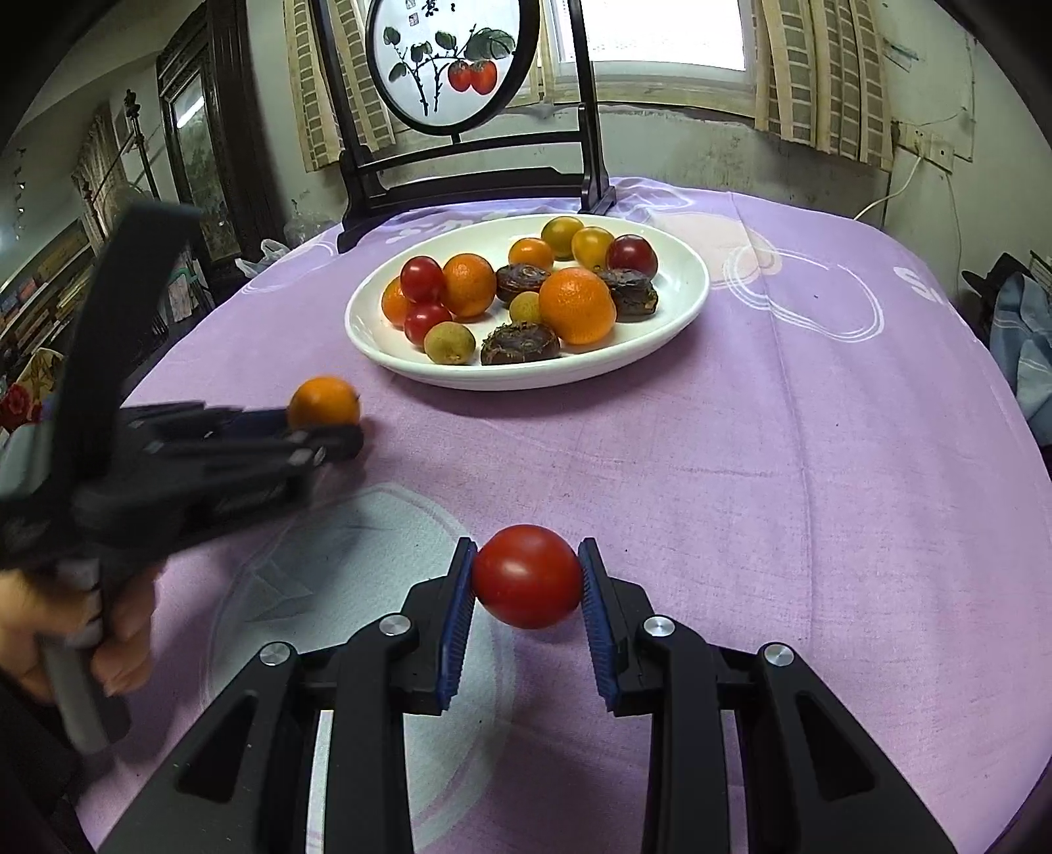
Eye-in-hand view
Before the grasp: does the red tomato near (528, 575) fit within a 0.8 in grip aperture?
No.

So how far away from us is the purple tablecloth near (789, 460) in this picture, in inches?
Approx. 6.6 in.

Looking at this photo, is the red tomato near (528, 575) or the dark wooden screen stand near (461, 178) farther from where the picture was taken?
The dark wooden screen stand.

